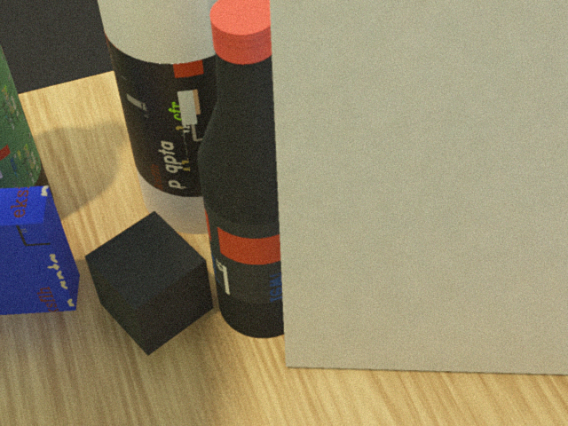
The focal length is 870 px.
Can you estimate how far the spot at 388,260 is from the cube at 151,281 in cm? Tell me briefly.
Approximately 15.1 cm.
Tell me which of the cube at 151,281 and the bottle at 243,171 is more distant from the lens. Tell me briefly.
The cube.
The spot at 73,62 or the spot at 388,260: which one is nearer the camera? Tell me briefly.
Pretty sure it's the spot at 388,260.
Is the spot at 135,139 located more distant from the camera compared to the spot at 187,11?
Yes
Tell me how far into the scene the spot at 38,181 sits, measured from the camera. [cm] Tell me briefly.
Roughly 59.2 cm from the viewpoint.
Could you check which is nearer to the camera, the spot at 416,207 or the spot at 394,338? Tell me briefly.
The spot at 416,207, by the look of it.
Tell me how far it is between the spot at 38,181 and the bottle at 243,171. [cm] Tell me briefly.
approx 21.1 cm
